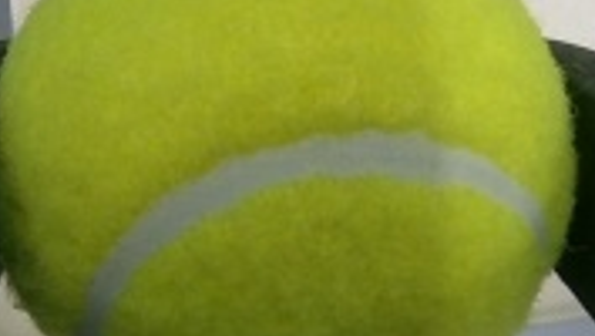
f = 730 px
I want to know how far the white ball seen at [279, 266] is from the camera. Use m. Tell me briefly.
I can't answer that: there isn't a white ball in the photo.
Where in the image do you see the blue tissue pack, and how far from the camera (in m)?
I can't answer that: there isn't a blue tissue pack in the photo.
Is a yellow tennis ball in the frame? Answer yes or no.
Yes.
